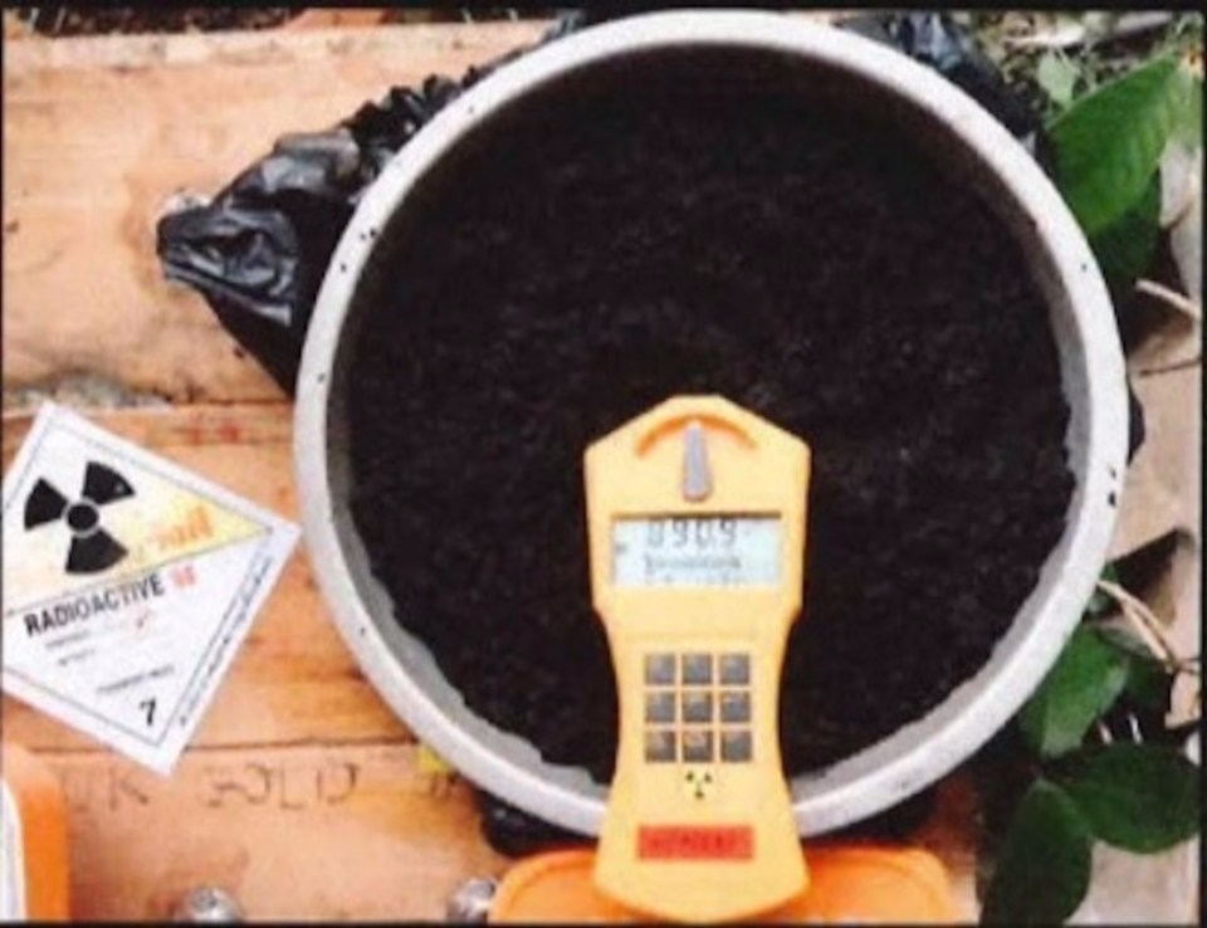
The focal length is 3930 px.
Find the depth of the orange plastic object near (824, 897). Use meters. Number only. 1.25
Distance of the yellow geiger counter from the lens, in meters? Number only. 1.24
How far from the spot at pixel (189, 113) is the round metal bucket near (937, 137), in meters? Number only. 0.27
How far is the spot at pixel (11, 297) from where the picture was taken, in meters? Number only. 1.38
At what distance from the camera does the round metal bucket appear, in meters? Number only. 1.29
